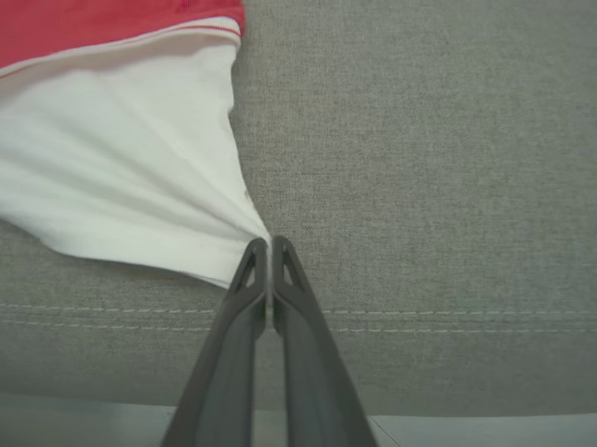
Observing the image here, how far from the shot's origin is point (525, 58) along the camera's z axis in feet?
0.549

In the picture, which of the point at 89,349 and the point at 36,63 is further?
the point at 36,63

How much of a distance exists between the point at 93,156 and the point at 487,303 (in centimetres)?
17.1

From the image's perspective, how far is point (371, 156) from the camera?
0.443ft

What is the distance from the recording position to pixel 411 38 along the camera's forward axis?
16.3 cm

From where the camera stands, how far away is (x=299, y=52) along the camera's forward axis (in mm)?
151

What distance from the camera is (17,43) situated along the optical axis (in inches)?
5.15

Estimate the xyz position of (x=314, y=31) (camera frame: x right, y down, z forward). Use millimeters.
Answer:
(8, -99, 158)

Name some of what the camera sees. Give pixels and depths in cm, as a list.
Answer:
- white sleeve [109, 187]: 11.8 cm

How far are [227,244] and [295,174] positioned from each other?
41 millimetres

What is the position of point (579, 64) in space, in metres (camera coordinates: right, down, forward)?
(0.147, -0.083, 0.171)

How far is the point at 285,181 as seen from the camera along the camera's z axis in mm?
129

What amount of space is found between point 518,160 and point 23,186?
21.5 centimetres

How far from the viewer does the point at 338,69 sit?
14.9 centimetres

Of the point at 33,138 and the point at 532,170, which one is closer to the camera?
the point at 33,138

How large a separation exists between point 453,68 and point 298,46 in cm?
7.6

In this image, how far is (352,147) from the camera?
0.444 feet
